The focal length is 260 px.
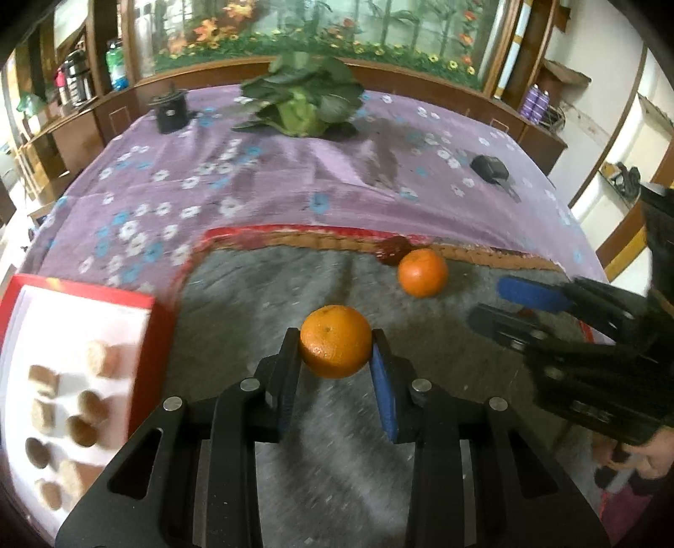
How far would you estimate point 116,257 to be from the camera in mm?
175

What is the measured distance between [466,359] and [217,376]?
163 mm

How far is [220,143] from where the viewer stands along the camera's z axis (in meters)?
0.284

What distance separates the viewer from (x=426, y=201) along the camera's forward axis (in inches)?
10.01

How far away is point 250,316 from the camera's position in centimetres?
15.7

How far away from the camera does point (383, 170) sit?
0.871ft

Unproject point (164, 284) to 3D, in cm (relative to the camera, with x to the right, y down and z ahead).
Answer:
(-13.0, 0.7, 16.8)

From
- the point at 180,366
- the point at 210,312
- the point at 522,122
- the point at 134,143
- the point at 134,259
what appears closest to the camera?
the point at 180,366

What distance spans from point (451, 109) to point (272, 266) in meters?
1.359

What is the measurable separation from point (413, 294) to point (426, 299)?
0.78 inches

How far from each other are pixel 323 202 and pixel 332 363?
0.153 meters

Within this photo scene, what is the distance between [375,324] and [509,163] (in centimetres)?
43.5

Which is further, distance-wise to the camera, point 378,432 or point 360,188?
point 360,188

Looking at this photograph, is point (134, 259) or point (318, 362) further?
point (134, 259)

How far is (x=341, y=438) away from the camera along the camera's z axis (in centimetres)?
12.3

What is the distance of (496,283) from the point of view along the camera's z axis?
7.76 inches

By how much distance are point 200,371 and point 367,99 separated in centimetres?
52.8

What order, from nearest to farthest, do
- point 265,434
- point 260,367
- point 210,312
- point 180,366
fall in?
1. point 265,434
2. point 260,367
3. point 180,366
4. point 210,312

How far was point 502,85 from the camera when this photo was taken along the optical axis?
3.126ft

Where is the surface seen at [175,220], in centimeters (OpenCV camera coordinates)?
(-14.7, -5.1, 20.4)

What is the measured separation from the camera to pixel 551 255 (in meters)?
0.242

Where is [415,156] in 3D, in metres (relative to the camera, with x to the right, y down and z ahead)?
(0.110, -0.161, 0.313)

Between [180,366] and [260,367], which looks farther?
[180,366]
